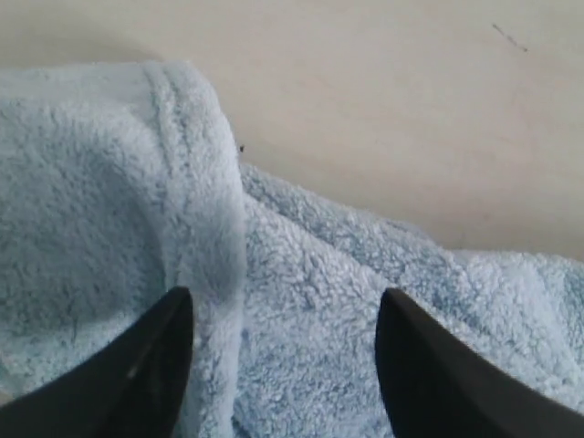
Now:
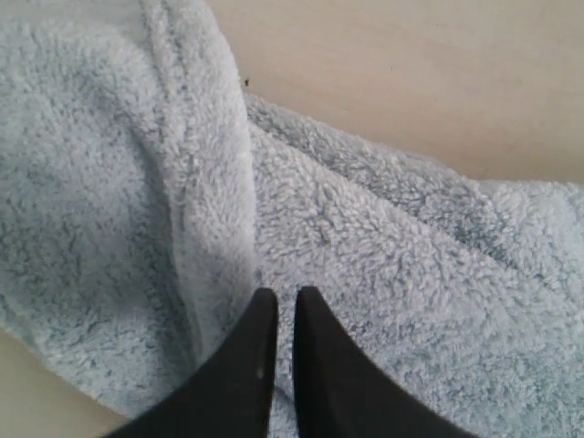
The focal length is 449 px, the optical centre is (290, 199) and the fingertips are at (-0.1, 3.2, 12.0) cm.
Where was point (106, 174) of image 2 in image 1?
[108, 241]
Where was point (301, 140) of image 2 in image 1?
[291, 209]
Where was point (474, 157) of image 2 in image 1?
[451, 224]
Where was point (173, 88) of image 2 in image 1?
[177, 165]
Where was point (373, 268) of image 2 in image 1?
[355, 333]
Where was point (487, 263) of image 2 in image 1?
[462, 329]
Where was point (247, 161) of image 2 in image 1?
[240, 232]
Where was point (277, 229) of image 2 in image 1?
[266, 294]
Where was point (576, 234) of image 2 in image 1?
[545, 302]
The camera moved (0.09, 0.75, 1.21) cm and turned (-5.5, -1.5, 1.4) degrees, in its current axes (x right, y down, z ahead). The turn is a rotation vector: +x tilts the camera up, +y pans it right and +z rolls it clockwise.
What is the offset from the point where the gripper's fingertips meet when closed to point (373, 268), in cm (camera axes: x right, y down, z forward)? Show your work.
Same point in image 1: (355, 333)
Lens distortion: small, but the shift is too small to rely on once the turn is undone
Depth by eye ≈ 14.1 cm
Right of the camera = (x - centre x) · depth / focal length = (373 - 290) · 14.1 / 449 = 2.6 cm
Down from the camera = (y - centre y) · depth / focal length = (268 - 199) · 14.1 / 449 = 2.2 cm
From the fingertips = (right, down, depth) - fingertips = (2.6, 2.2, 14.1) - (-0.1, 3.2, 12.0) = (2.7, -1.0, 2.1) cm
Would the fingertips close on that exact spot? no
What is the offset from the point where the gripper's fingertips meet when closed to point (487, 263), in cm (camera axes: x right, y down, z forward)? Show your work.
Same point in image 1: (462, 329)
Lens distortion: small
Without the rotation = (462, 329) rotated by (5.5, 1.5, -1.4) degrees = (474, 280)
Disparity in y = 280 - 263 = 17 px
Pixels from centre = 280 - 199 = 81 px
Depth = (focal length · move down - pixels from centre · move ahead) / disparity = (449 · 0.75 - 81 · 1.21) / 17 = (336.75 - 98.01) / 17 = 238.74 / 17 = 14.0 cm
Right of the camera = (x - centre x) · depth / focal length = (487 - 290) · 14.0 / 449 = 6.1 cm
Down from the camera = (y - centre y) · depth / focal length = (263 - 199) · 14.0 / 449 = 2.0 cm
From the fingertips = (right, down, depth) - fingertips = (6.1, 2.0, 14.0) - (-0.1, 3.2, 12.0) = (6.2, -1.2, 2.0) cm
Would the fingertips close on that exact spot? no
